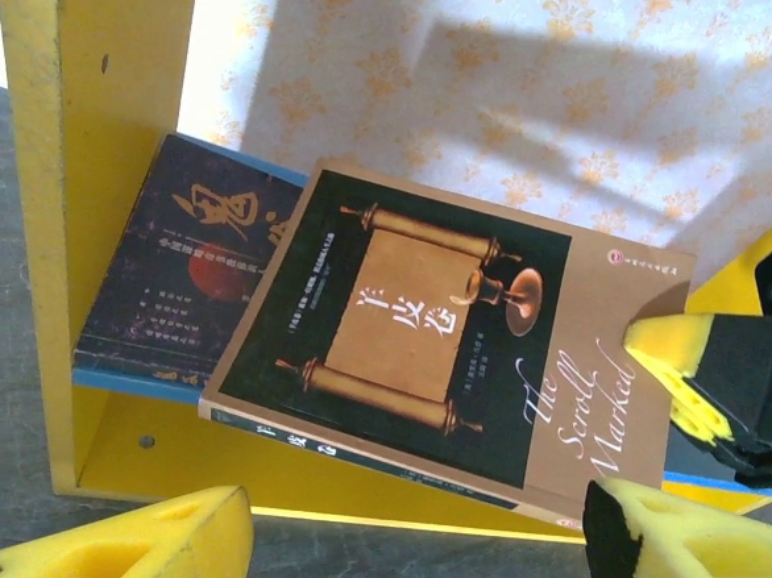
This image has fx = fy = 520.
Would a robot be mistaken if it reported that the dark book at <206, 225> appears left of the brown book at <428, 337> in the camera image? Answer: No
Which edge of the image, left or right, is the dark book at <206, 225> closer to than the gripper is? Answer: Left
